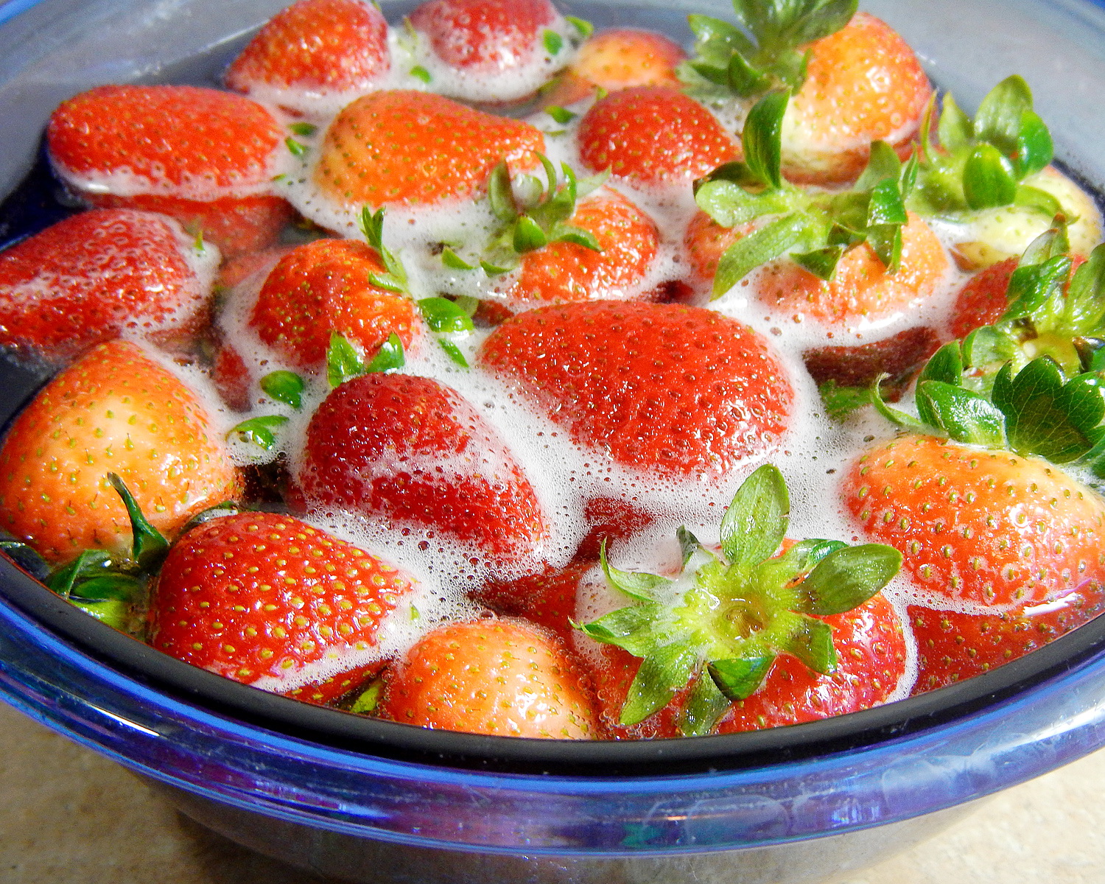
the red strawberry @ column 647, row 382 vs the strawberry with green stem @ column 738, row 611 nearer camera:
the strawberry with green stem
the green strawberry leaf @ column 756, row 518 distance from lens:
181 mm
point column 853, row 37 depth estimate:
269 mm
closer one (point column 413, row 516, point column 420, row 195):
point column 413, row 516
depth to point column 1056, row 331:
215 mm
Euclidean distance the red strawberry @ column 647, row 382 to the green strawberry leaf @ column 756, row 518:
37 mm
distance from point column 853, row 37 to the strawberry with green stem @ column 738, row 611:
132 mm
